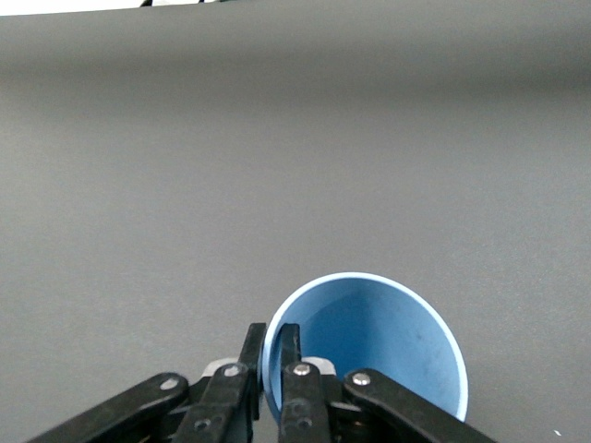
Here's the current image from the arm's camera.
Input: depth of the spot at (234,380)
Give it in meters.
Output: It's 0.112 m away.
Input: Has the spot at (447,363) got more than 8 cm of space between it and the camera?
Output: yes
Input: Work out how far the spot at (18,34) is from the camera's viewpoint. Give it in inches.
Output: 17.7 in.
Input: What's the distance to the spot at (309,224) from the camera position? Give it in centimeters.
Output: The camera is 30.3 cm from the spot at (309,224).
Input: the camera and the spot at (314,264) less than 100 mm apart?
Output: no
